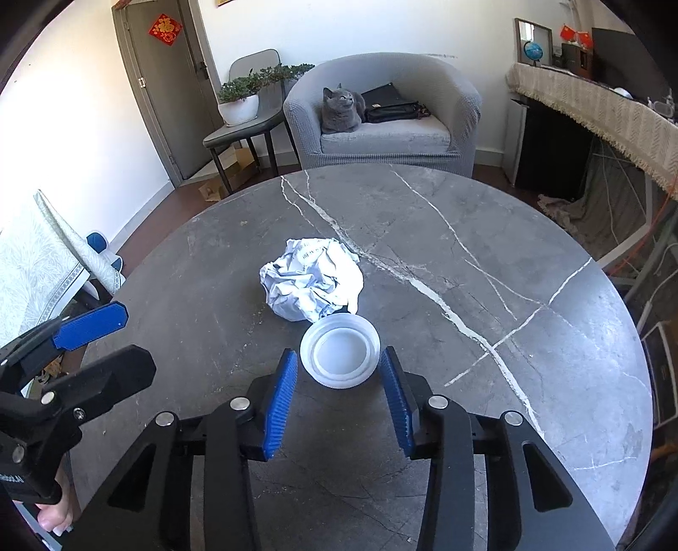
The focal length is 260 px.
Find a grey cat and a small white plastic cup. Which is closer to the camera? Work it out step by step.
Grey cat: at (341, 110), depth ≈ 75.3 cm
Small white plastic cup: at (339, 352), depth ≈ 12.8 cm
Compare the depths: 12.8 < 75.3
Closer: small white plastic cup
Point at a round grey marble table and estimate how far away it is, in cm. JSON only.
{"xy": [487, 237], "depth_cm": 17.5}
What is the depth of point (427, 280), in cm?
15.9
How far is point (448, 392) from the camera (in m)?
0.112
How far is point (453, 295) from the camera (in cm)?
14.8
